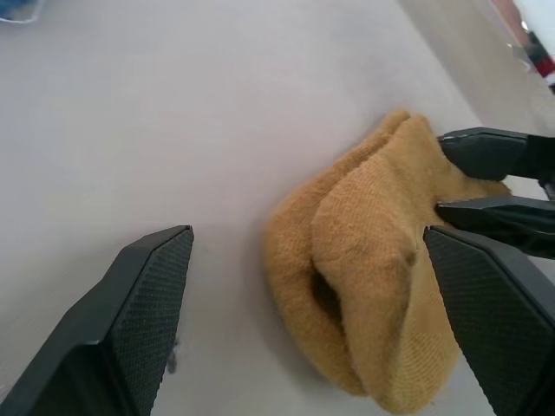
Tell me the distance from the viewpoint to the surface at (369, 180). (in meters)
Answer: 0.135 meters.
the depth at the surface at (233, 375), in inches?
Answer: 3.8 inches.
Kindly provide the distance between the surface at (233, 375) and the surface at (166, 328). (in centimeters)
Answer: 2.9 centimeters.
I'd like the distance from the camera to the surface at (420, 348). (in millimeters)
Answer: 105 millimeters.
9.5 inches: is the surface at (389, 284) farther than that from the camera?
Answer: Nope.
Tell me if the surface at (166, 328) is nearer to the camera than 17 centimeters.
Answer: Yep.
